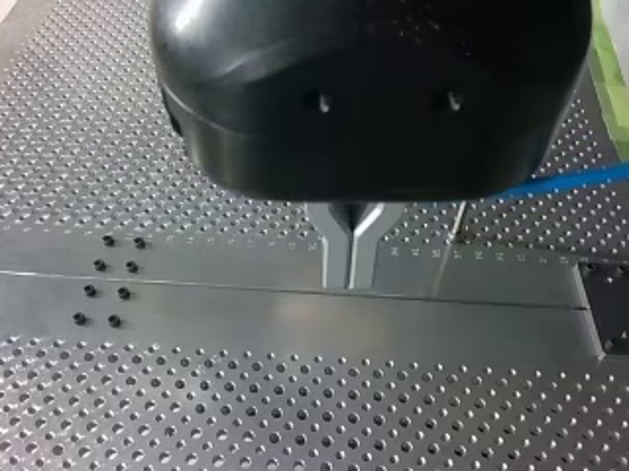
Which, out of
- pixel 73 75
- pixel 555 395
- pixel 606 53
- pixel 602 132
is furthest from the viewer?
pixel 606 53

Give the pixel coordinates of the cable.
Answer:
(604,175)

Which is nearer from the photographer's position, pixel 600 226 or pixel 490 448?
pixel 490 448

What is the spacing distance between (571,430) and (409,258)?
20.1cm

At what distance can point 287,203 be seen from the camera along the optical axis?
0.619 meters

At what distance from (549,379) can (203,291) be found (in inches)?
11.99

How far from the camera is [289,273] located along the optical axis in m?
0.555

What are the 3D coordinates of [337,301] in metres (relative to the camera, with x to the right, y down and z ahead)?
(0.020, 0.059, 0.536)

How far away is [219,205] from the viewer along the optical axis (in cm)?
61.1

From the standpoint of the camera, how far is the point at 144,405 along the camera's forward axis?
46.3 centimetres

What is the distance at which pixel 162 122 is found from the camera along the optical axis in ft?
2.281

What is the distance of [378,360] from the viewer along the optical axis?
498 millimetres

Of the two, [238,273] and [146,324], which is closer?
[146,324]

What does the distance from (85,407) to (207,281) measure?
0.488 ft

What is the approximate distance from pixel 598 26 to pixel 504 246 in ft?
1.524

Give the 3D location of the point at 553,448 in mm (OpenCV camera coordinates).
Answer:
(181, 162, 453)

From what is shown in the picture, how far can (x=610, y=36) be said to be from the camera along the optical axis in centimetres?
85.0

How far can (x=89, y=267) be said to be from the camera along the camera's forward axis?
1.810 feet
